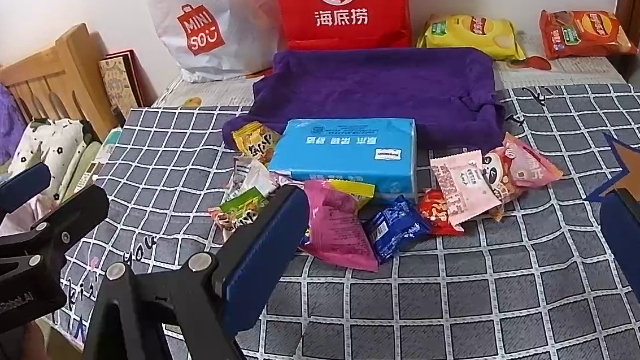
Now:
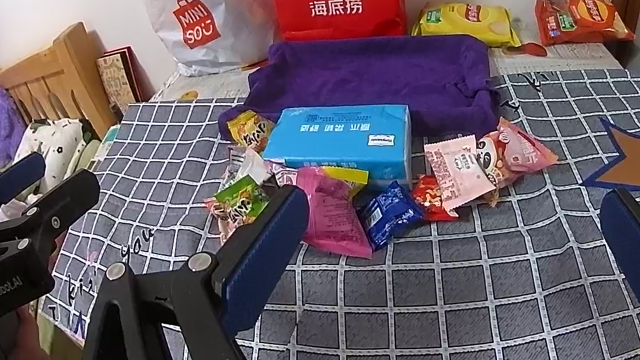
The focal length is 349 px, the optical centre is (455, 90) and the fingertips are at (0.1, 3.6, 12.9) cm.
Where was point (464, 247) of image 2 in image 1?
[470, 261]
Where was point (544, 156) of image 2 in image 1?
[550, 172]
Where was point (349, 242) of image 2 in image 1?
[355, 255]
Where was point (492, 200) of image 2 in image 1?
[497, 215]
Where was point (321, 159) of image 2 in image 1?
[327, 171]
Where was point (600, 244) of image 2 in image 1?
[603, 259]
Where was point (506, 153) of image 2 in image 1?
[512, 168]
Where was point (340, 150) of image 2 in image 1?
[347, 163]
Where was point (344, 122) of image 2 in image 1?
[350, 135]
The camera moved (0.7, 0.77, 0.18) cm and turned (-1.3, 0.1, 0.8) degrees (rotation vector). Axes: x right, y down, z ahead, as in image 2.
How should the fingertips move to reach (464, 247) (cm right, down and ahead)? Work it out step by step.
Same point in image 1: (470, 261)
Lens distortion: too large to triangulate
Depth ≈ 29.4 cm
Right of the camera ≈ 0.8 cm
Down from the camera ≈ 14.3 cm
From the fingertips = (right, down, depth) - fingertips = (0.8, 14.3, 29.4) - (0.1, 3.6, 12.9) = (0.7, 10.7, 16.5) cm
Between the fingers? no
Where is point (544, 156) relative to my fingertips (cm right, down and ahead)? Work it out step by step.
Same point in image 1: (550, 172)
Lens distortion: small
Without the rotation = (550, 172) rotated by (1.3, -0.1, -0.8) degrees = (550, 162)
Shift in x = 550 - 544 = 6 px, too small to triangulate
Depth ≈ 34.0 cm
Right of the camera ≈ 9.0 cm
Down from the camera ≈ 6.7 cm
From the fingertips = (right, down, depth) - fingertips = (9.0, 6.7, 34.0) - (0.1, 3.6, 12.9) = (8.9, 3.1, 21.1) cm
Between the fingers? no
